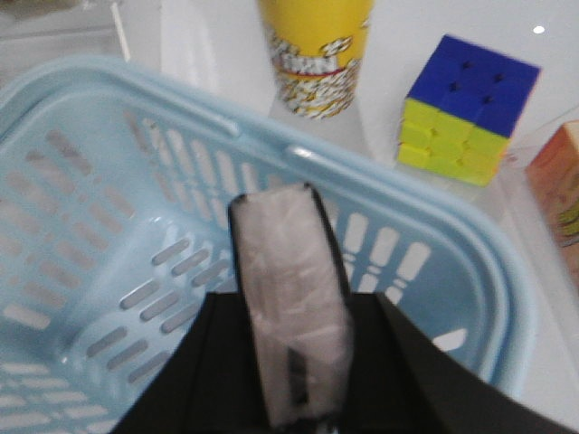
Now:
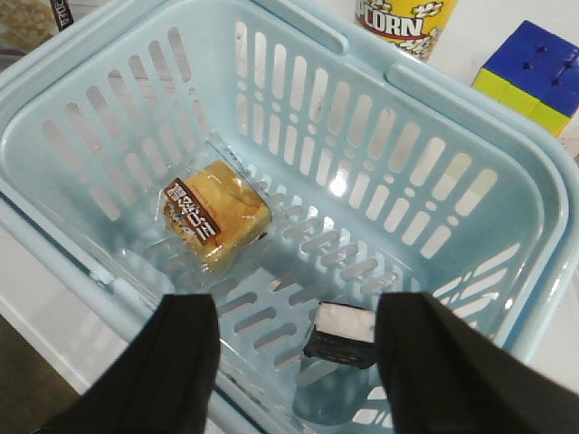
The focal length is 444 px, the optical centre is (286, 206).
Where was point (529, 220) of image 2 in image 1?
[466, 301]
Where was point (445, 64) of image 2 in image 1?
[378, 82]
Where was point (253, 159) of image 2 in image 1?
[190, 227]
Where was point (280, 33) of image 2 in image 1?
[170, 119]
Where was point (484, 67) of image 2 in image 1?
[410, 95]
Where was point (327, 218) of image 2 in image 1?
hidden
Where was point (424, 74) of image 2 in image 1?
[324, 153]
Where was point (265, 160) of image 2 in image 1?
[202, 227]
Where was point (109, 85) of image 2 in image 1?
out of view
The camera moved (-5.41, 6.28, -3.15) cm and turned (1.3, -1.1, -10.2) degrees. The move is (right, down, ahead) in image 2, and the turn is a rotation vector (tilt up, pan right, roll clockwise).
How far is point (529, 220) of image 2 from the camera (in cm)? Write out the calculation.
Match in image 1: (466, 301)
Lens distortion: small
Without the rotation = (466, 301) rotated by (-1.3, 1.1, 10.2) degrees = (456, 344)
Disparity in y = 344 - 220 = 124 px
Pixels from centre = 344 - 206 = 138 px
Depth = (focal length * move down - pixels from centre * move ahead) / disparity = (444 * 6.28 - 138 * (-3.15)) / 124 = (2788.32 - (-434.7)) / 124 = 3223.02 / 124 = 26.0 cm
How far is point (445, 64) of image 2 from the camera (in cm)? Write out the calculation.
Match in image 1: (378, 82)
Lens distortion: small
Without the rotation = (378, 82) rotated by (-1.3, 1.1, 10.2) degrees = (406, 111)
Disparity in y = 111 - 64 = 47 px
Pixels from centre = 111 - 206 = -95 px
Depth = (focal length * move down - pixels from centre * move ahead) / disparity = (444 * 6.28 - (-95) * (-3.15)) / 47 = (2788.32 - 299.25) / 47 = 2489.07 / 47 = 53.0 cm
